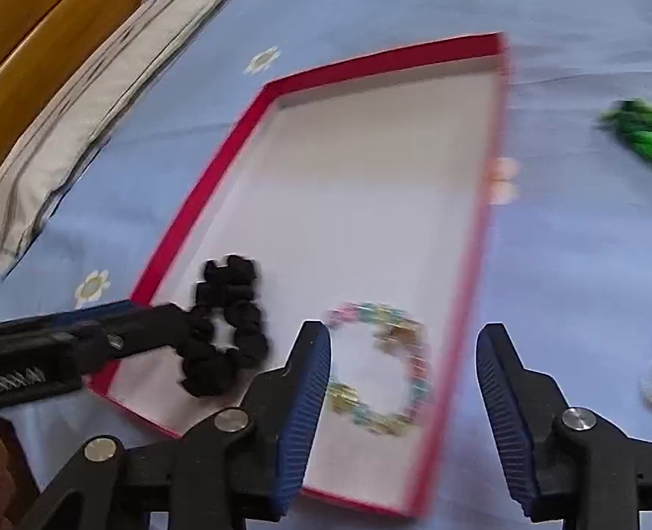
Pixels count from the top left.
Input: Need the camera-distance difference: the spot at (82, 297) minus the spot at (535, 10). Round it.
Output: about 8 centimeters
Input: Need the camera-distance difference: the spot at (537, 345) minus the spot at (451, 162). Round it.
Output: about -8 centimeters
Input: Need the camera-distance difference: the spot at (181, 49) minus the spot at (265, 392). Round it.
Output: about 59 centimeters
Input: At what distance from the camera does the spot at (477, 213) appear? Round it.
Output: about 22 centimeters
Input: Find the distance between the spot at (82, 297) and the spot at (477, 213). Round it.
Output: about 34 centimeters
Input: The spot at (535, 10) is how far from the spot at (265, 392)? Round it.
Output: about 35 centimeters
